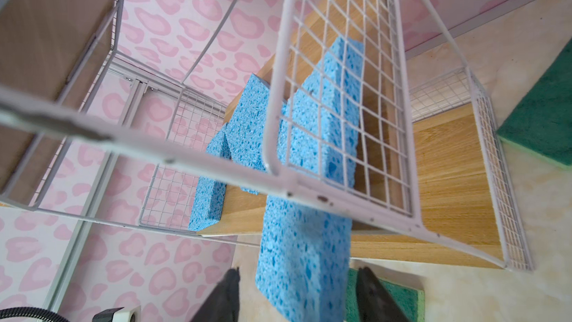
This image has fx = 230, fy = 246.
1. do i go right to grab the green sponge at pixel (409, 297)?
yes
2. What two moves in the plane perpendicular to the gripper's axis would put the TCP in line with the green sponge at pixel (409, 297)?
14.3 cm to the right, 20.0 cm down
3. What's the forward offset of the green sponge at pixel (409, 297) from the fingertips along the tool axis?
roughly 12.2 cm
